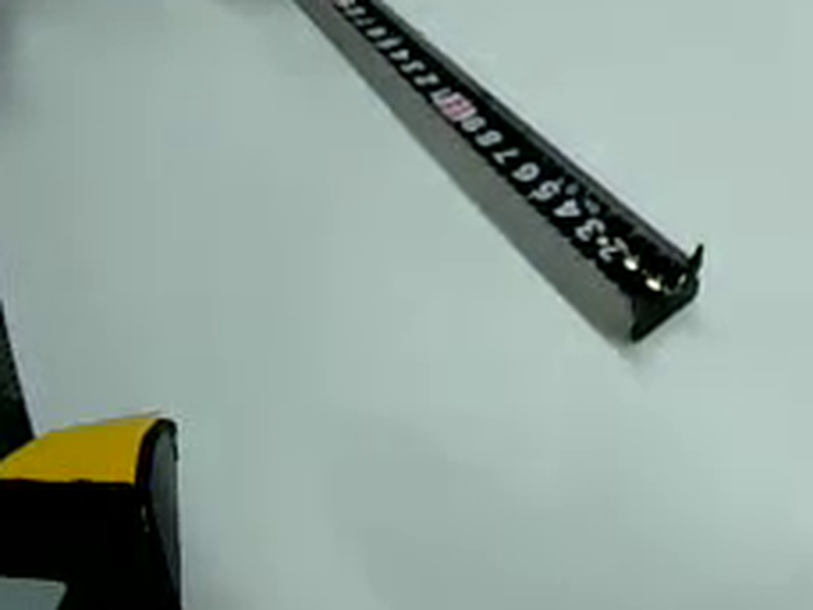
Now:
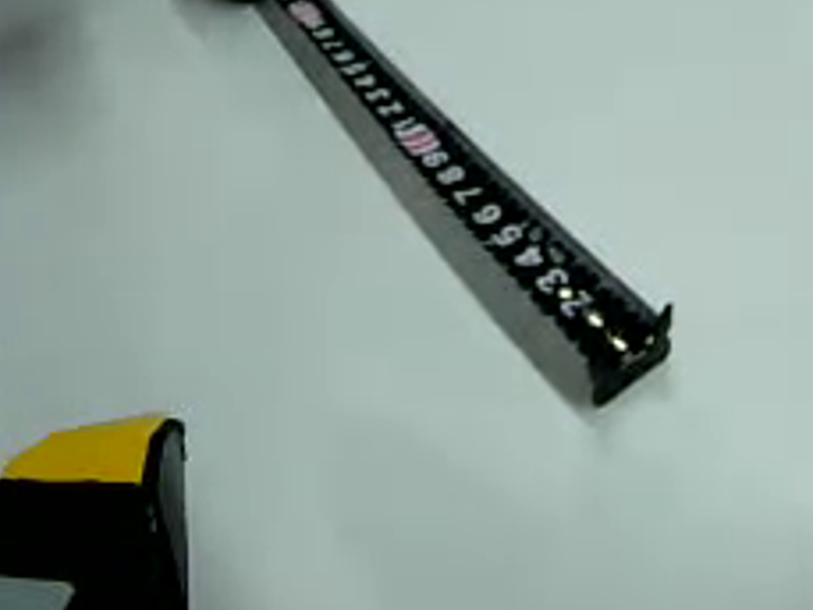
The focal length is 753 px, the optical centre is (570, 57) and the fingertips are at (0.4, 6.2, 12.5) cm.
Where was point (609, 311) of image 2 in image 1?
[643, 255]
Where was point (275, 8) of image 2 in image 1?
out of view
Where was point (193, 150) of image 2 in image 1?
[231, 122]
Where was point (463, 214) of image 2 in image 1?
[503, 172]
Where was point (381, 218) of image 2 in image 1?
[419, 182]
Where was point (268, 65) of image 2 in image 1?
[299, 42]
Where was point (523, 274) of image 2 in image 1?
[563, 224]
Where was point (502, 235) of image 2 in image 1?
[541, 191]
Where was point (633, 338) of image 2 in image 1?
[666, 279]
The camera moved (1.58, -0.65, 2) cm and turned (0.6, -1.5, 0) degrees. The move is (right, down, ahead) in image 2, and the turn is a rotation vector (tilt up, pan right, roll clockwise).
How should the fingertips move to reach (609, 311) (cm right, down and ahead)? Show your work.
Same point in image 1: (643, 255)
Lens distortion: small
With the camera's turn undone = (643, 255) rotated by (-0.6, 1.5, 0) degrees = (663, 264)
Parallax in x = 663 - 609 = 54 px
Pixels from centre = 663 - 570 = 93 px
Depth = (focal length * move right - pixels from centre * move ahead) / parallax = (753 * 1.58 - 93 * 2) / 54 = (1189.74 - 186) / 54 = 1003.74 / 54 = 18.6 cm
Right of the camera: about 1.0 cm
Down from the camera: about 6.5 cm
Offset = (right, down, depth) - fingertips = (1.0, 6.5, 18.6) - (0.4, 6.2, 12.5) = (0.6, 0.3, 6.1) cm
Between the fingers? no
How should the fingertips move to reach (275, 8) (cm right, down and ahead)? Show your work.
Same point in image 1: out of view, so can't triangulate
Estimated depth: about 30.3 cm
Right of the camera: about -12.6 cm
Down from the camera: about -2.1 cm
Offset = (right, down, depth) - fingertips = (-12.6, -2.1, 30.3) - (0.4, 6.2, 12.5) = (-13.0, -8.3, 17.8) cm
Between the fingers? no
